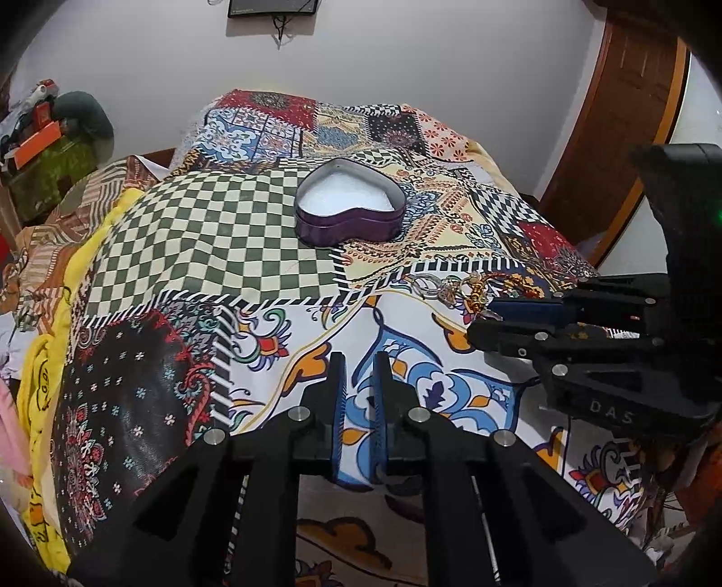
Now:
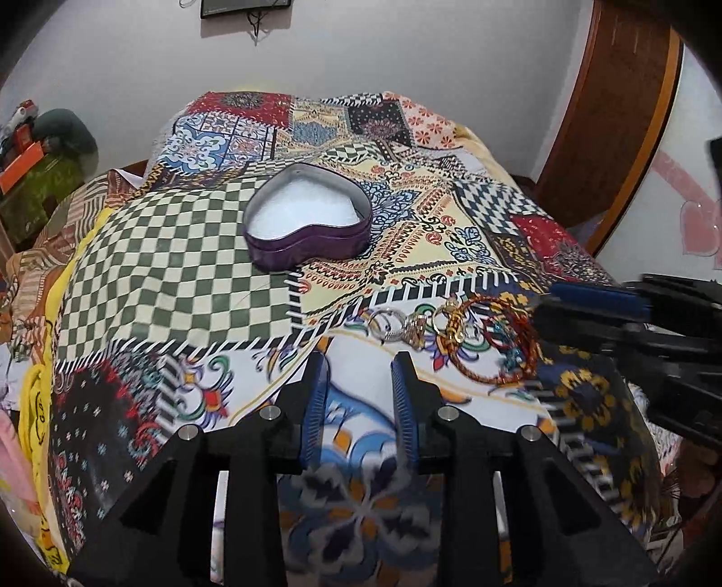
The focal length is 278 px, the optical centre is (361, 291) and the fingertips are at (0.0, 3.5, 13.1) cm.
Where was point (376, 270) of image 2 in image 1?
[411, 248]
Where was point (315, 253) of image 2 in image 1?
[354, 235]
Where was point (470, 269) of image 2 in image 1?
[487, 254]
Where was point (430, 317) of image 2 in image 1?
[458, 285]
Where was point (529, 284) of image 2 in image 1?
[534, 271]
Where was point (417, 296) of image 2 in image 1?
[447, 269]
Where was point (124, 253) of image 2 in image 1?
[173, 218]
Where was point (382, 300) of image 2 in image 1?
[420, 269]
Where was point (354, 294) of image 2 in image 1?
[395, 265]
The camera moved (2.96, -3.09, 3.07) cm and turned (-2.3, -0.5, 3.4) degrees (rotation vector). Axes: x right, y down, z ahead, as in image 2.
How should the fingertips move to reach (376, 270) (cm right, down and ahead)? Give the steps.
In image 1: (411, 248)
Lens distortion: small
Without the rotation = (411, 248) rotated by (2.3, 0.5, -3.4) degrees = (411, 233)
Shift in y = 233 - 270 = -37 px
Pixels from centre = 233 - 291 = -58 px
Depth = (focal length * move down - pixels from centre * move ahead) / shift = (278 * (-3.09) - (-58) * 3.07) / (-37) = (-859.02 - (-178.06)) / (-37) = -680.96 / (-37) = 18.4 cm
Right of the camera = (x - centre x) * depth / focal length = (376 - 361) * 18.4 / 278 = 1.0 cm
Down from the camera = (y - centre y) * depth / focal length = (270 - 291) * 18.4 / 278 = -1.4 cm
From the fingertips = (right, down, depth) - fingertips = (1.0, -1.4, 18.4) - (0.0, 3.5, 13.1) = (1.0, -4.9, 5.3) cm
Between the fingers? no
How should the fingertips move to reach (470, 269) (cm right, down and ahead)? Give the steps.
In image 1: (487, 254)
Lens distortion: too large to triangulate
Depth ≈ 18.2 cm
Right of the camera ≈ 7.6 cm
Down from the camera ≈ -1.5 cm
From the fingertips = (right, down, depth) - fingertips = (7.6, -1.5, 18.2) - (0.0, 3.5, 13.1) = (7.6, -5.0, 5.1) cm
Between the fingers? no
